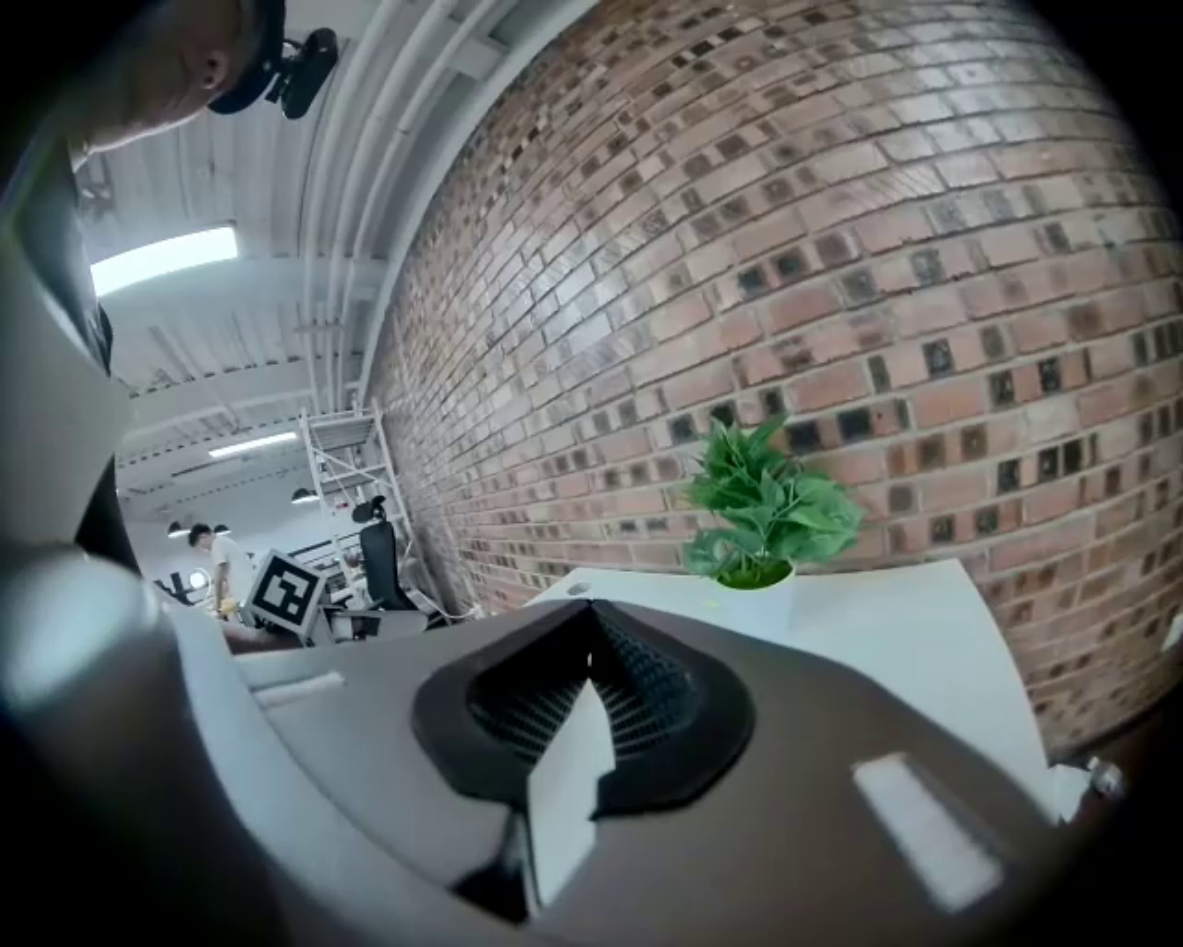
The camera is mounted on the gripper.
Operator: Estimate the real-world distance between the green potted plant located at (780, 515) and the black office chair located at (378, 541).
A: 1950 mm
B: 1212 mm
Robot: A: 1950 mm
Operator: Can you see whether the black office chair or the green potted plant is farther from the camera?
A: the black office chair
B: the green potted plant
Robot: A: the black office chair
